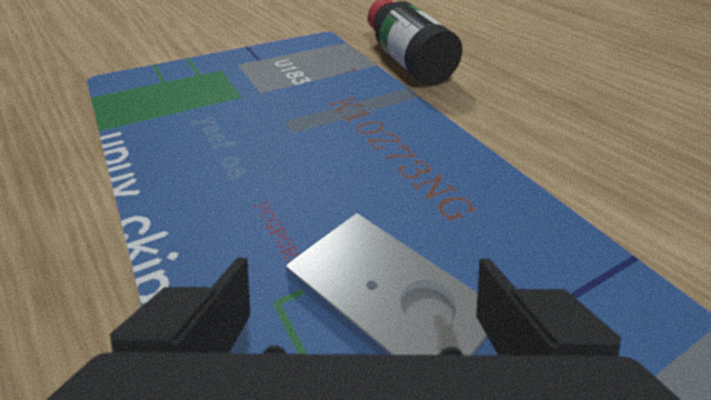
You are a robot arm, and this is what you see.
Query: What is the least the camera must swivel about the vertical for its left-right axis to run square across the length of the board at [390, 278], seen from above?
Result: 49 degrees
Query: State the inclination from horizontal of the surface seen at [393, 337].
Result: 0 degrees
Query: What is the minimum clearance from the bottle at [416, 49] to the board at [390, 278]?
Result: 16 centimetres
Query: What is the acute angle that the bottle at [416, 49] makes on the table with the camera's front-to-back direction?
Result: 24 degrees
